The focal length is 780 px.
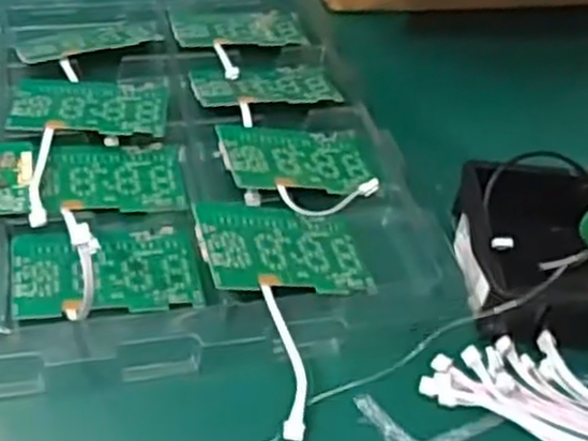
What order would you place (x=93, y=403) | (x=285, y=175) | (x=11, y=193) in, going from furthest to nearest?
(x=285, y=175) > (x=11, y=193) > (x=93, y=403)

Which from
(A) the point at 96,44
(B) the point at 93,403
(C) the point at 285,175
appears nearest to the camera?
(B) the point at 93,403

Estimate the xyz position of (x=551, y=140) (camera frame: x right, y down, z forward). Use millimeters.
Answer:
(256, -81, 807)

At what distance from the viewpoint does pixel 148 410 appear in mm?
499

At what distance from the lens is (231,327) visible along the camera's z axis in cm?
53.8

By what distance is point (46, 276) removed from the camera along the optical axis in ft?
1.793

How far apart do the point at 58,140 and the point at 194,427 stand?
0.935 feet

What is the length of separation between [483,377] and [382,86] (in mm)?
359

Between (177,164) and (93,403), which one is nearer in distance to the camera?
(93,403)

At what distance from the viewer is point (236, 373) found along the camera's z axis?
52.0 cm

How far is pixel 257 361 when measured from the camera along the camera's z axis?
52.4 centimetres

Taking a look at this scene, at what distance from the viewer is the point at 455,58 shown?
2.863ft

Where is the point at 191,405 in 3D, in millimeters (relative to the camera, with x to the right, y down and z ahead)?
(-67, 118, 505)

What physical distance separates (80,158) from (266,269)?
7.74 inches

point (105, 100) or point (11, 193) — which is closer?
point (11, 193)

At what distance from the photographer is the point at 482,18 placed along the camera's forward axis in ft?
3.031

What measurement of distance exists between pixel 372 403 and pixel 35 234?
0.270 meters

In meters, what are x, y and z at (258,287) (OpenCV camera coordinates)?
(-0.025, 0.046, 0.548)

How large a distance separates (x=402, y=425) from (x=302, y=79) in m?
0.365

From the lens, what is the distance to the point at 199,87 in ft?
2.380

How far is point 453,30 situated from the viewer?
2.958 ft

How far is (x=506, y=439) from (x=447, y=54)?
0.479 metres

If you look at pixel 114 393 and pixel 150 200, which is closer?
pixel 114 393
